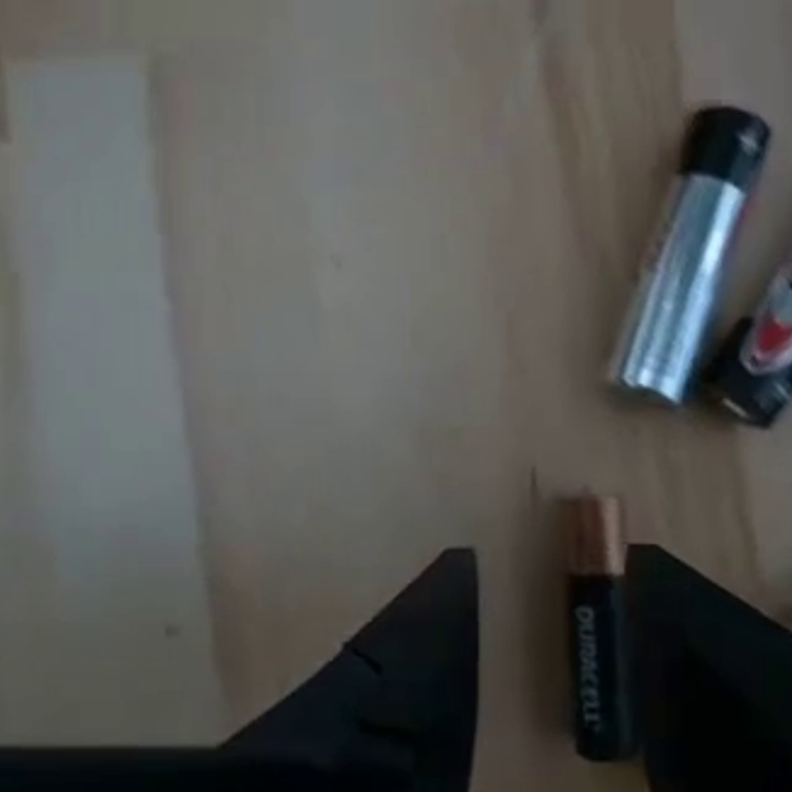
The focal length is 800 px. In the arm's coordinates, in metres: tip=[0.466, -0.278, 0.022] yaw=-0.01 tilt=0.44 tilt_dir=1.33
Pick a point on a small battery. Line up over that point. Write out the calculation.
Small battery: pixel (776, 341)
Spot straight below the gripper: (503, 560)
Gap right in the picture ≈ 0.042 m
Gap up in the picture ≈ 0.035 m
Picture right, in the arm's axes = (cos(yaw), sin(yaw)) = (cos(-0.01), sin(-0.01)) = (1.000, -0.010)
Picture up, in the arm's axes = (-sin(yaw), cos(yaw)) = (0.010, 1.000)
Move = gap right × picture right + gap up × picture up = 0.042 × (1.000, -0.010) + 0.035 × (0.010, 1.000) = (0.042, 0.035) m
Goal = tip + move = (0.466, -0.278) + (0.042, 0.035) = (0.508, -0.243) m
Length of the move = √(0.042² + 0.035²) = 0.055 m
Already lined up (within 0.02 m)? 0.055 ≥ 0.02, so no
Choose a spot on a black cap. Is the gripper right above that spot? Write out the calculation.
Black cap: pixel (727, 132)
Spot straight below the gripper: (503, 560)
Gap right in the picture ≈ 0.033 m
Gap up in the picture ≈ 0.069 m
Picture right, in the arm's axes = (cos(yaw), sin(yaw)) = (cos(-0.01), sin(-0.01)) = (1.000, -0.010)
Picture up, in the arm's axes = (-sin(yaw), cos(yaw)) = (0.010, 1.000)
Move = gap right × picture right + gap up × picture up = 0.033 × (1.000, -0.010) + 0.069 × (0.010, 1.000) = (0.034, 0.069) m
Goal = tip + move = (0.466, -0.278) + (0.034, 0.069) = (0.500, -0.209) m
Length of the move = √(0.034² + 0.069²) = 0.077 m
Lined up (within 0.02 m)? 0.077 ≥ 0.02, so no
